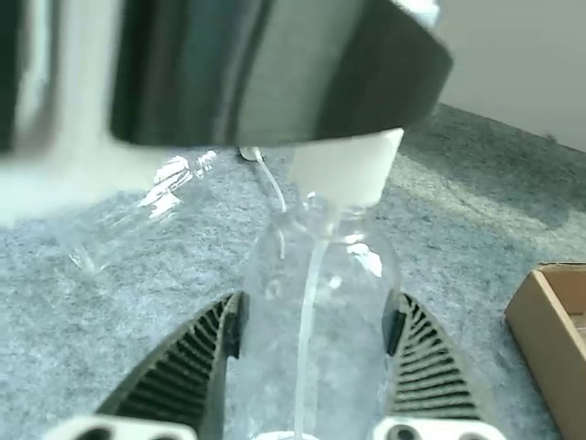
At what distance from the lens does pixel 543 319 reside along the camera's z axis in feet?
0.690

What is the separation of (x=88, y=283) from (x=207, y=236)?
0.074 metres

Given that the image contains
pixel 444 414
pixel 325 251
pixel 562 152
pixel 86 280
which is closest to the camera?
pixel 444 414

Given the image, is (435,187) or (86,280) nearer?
(86,280)

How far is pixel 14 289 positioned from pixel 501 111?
430 millimetres

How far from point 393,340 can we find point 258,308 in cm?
3.9

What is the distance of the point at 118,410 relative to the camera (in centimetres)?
7.5

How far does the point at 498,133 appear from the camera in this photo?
15.96 inches

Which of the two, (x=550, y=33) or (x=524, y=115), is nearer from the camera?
(x=550, y=33)

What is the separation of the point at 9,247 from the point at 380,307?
9.65 inches

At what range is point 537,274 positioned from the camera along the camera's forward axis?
218 millimetres

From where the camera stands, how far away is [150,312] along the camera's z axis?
8.97 inches

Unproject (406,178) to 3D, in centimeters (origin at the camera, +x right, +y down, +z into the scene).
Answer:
(8.5, -3.5, 34.0)

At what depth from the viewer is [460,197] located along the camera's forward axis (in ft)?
1.074

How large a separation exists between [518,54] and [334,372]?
0.382 m

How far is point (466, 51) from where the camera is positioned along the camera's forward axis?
1.320ft

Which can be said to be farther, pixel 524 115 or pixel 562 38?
pixel 524 115

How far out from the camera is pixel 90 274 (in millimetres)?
242

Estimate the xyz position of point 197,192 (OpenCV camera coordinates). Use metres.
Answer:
(-0.078, -0.020, 0.303)

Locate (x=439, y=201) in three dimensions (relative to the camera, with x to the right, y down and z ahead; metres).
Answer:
(0.105, -0.015, 0.321)

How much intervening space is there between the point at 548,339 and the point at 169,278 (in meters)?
0.207

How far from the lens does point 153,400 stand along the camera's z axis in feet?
0.259

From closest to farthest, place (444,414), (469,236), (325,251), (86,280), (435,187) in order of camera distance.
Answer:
(444,414) < (325,251) < (86,280) < (469,236) < (435,187)
